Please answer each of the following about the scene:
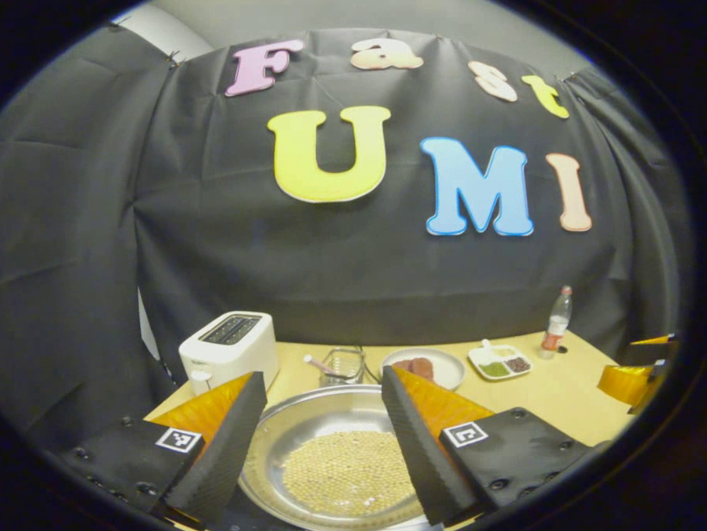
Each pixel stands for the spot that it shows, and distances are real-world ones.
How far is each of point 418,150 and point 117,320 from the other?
1097 mm

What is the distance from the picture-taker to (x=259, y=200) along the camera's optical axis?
0.649 meters

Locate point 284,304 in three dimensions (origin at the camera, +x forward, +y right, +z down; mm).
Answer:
(694, -198, 128)

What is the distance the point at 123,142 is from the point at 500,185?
1290 millimetres

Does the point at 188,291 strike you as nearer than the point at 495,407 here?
No

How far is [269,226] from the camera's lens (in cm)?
66.1

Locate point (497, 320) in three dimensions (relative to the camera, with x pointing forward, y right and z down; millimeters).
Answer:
(699, 475, 198)

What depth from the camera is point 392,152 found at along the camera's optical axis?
2.125 feet

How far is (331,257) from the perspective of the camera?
0.677m

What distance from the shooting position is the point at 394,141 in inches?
25.41

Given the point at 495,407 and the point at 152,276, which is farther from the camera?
the point at 152,276

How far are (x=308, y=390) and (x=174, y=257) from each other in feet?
2.034

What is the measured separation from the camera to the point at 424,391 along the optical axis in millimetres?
111

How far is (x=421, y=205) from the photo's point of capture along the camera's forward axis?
2.181ft

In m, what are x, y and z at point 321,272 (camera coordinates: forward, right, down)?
(0.682, -0.086, 0.023)

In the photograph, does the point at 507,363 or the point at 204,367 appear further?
the point at 507,363

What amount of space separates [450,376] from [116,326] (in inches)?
38.53

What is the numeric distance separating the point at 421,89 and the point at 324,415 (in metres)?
1.026

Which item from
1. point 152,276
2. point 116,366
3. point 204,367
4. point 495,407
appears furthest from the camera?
point 152,276

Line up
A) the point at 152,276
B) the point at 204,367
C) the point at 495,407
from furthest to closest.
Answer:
1. the point at 152,276
2. the point at 495,407
3. the point at 204,367

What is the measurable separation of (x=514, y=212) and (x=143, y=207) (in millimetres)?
1244

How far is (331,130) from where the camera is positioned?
639 mm

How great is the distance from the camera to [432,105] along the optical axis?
24.92 inches
